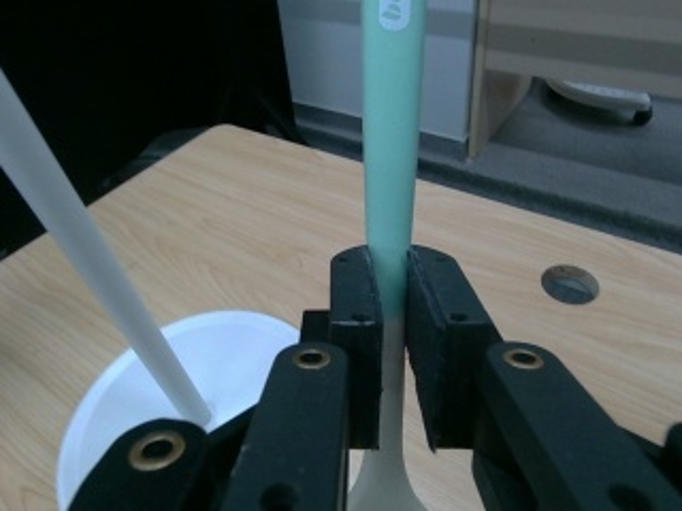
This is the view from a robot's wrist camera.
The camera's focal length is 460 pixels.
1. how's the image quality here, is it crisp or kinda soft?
it's a bit soft and grainy, but the main things are still easy to make out.
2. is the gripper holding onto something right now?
yes, its jaws are closed around an upright handle.
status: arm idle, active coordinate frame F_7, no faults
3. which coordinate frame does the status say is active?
frame F_7
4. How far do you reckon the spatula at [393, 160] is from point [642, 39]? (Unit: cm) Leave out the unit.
137.4
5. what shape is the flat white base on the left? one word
round
